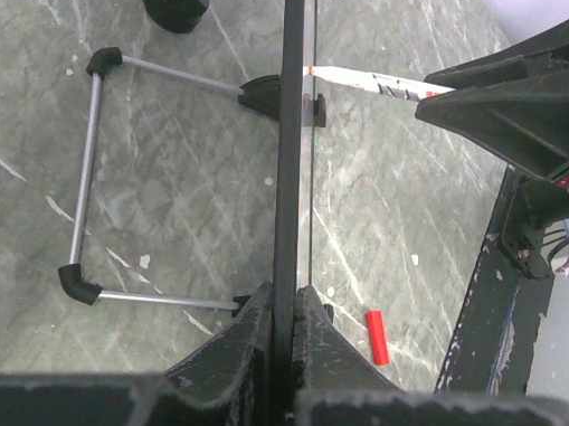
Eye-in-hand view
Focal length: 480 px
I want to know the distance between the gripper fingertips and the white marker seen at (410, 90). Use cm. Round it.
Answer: 15 cm
